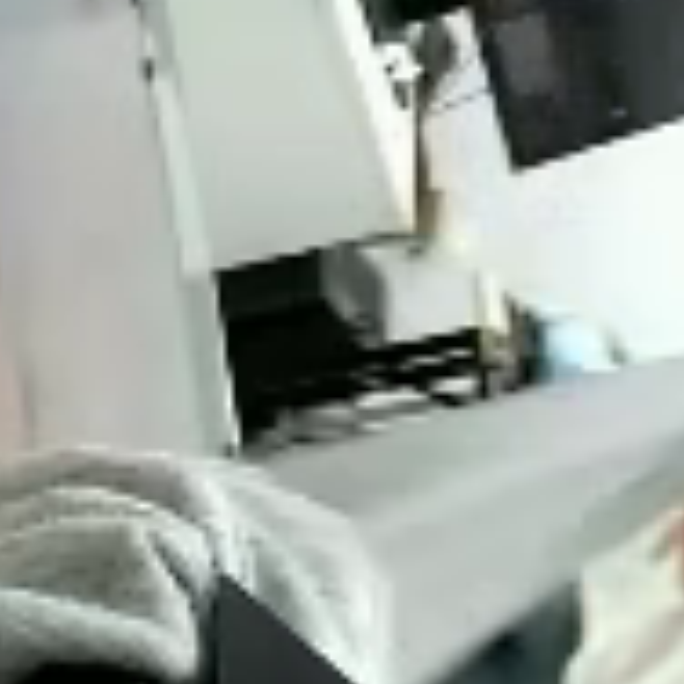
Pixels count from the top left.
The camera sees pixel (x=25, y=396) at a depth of 36.0 inches.
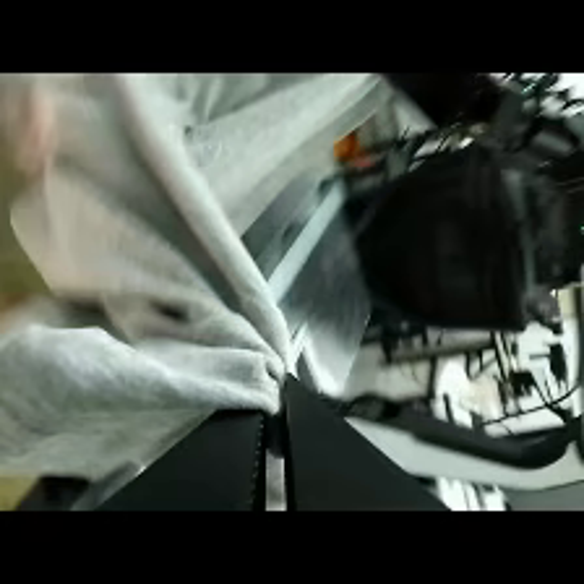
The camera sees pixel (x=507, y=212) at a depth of 61.9 inches.
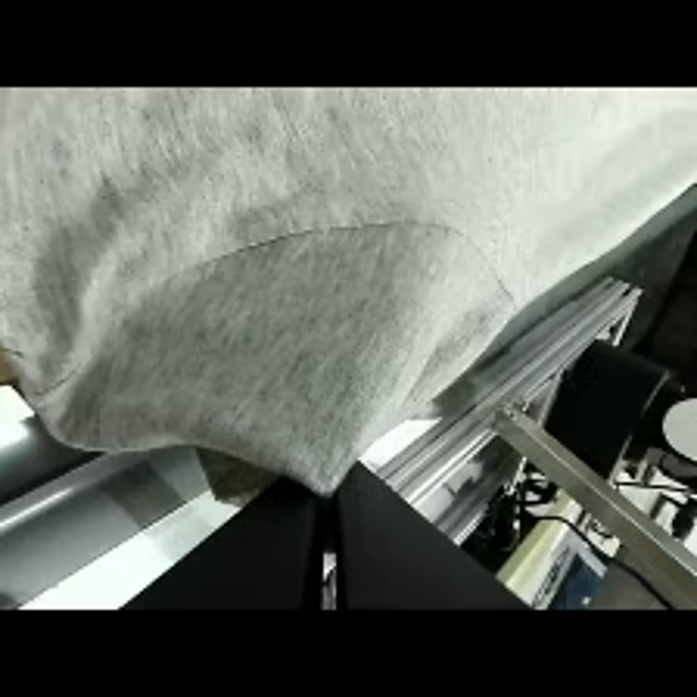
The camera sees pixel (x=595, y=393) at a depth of 25.7 inches.
